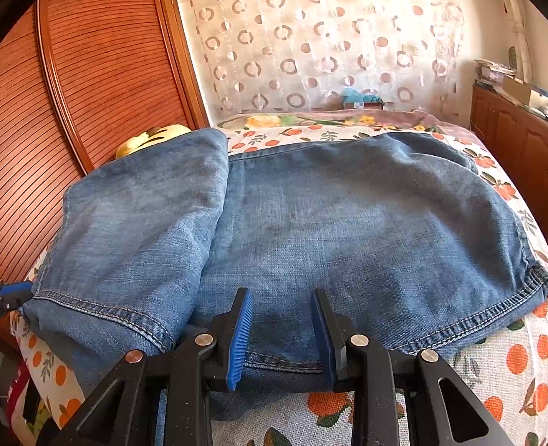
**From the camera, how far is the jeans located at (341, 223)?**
about 0.15 m

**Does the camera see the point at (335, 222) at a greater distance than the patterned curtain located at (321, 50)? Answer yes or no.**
no

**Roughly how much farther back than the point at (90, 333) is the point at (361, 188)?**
about 0.10 m

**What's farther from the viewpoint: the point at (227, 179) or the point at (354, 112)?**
the point at (354, 112)

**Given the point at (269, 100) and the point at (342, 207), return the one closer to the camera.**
the point at (342, 207)

